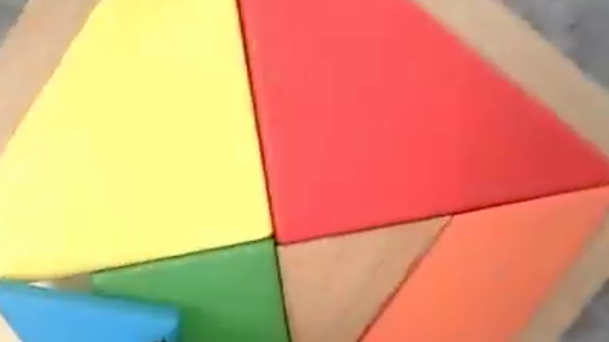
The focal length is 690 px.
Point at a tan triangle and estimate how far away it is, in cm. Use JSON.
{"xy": [341, 278], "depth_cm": 13.5}
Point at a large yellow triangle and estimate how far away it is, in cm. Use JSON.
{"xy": [129, 164], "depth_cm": 12.8}
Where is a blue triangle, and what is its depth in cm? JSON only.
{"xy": [75, 332], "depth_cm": 12.9}
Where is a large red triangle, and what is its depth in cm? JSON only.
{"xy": [388, 126], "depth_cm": 13.0}
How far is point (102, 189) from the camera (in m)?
0.128
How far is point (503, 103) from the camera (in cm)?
13.1
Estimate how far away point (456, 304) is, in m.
0.138
